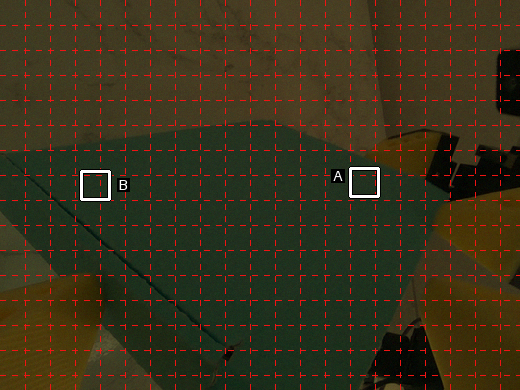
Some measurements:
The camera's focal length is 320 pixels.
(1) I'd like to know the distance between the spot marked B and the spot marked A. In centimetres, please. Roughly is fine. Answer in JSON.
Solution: {"value_cm": 13}
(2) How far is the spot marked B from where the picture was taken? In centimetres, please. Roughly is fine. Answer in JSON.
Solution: {"value_cm": 12}
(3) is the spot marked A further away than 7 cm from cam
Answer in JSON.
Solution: {"value": true}
